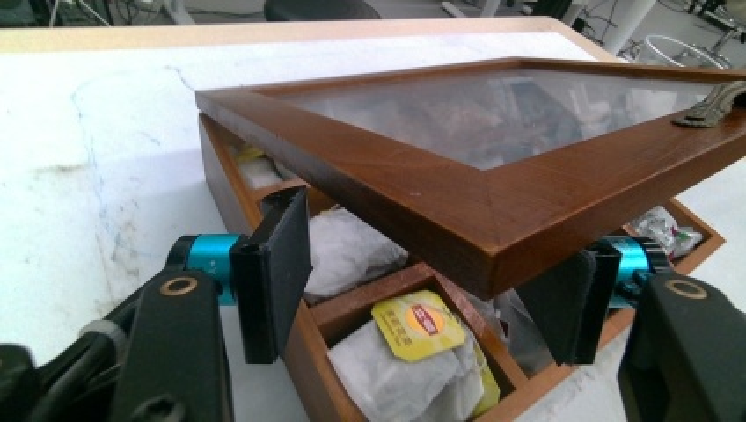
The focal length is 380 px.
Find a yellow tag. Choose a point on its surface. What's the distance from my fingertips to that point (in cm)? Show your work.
Where the fingertips would meet: at (405, 236), depth ≈ 11.4 cm
Yellow tag: at (421, 329), depth ≈ 14.9 cm
Forward = object depth - fingertip depth = 14.9 - 11.4 = 3.5 cm
Right of the fingertips ≈ 0.9 cm
Down from the fingertips ≈ 3.9 cm
Total distance = sqrt(forward^2 + right^2 + down^2) = sqrt(3.5^2 + 0.9^2 + 3.9^2) = 5.3 cm
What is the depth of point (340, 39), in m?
0.40
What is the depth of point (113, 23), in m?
1.40
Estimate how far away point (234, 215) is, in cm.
18.6
